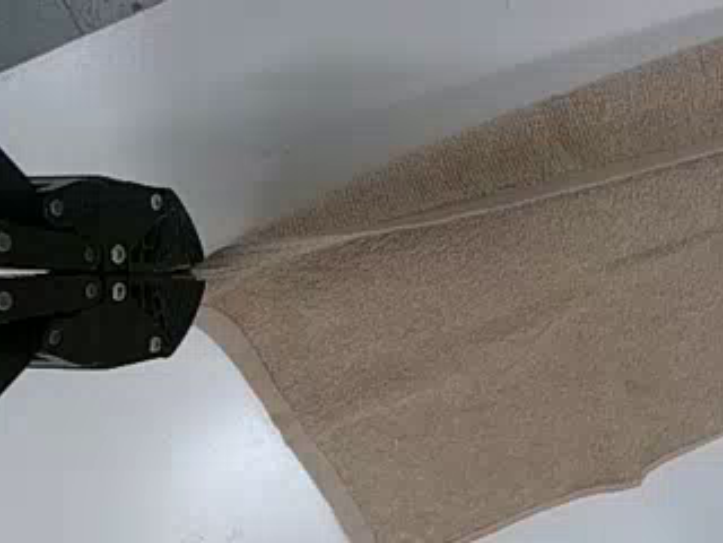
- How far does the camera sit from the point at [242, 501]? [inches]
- 12.1 in
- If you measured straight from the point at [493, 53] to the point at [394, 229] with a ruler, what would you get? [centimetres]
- 9.3 cm
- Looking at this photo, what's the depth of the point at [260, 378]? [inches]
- 10.8 in
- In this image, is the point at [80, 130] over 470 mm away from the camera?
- No
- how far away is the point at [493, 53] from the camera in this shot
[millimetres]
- 218 mm
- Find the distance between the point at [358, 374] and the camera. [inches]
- 11.2 in
